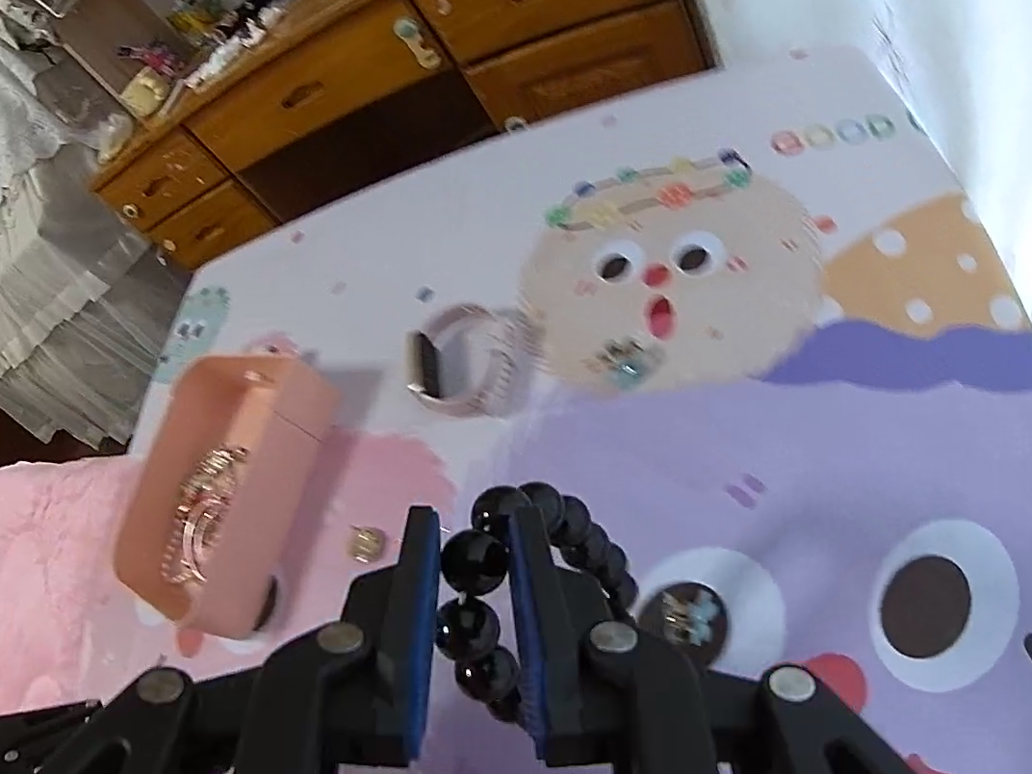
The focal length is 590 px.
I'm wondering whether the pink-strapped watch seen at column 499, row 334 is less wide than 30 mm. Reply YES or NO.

NO

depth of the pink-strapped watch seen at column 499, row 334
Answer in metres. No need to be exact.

0.31 m

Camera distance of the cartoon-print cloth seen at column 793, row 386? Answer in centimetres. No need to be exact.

23 cm

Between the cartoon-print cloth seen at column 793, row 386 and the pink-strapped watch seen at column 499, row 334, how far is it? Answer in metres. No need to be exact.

0.15 m

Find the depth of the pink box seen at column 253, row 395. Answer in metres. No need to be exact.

0.42 m

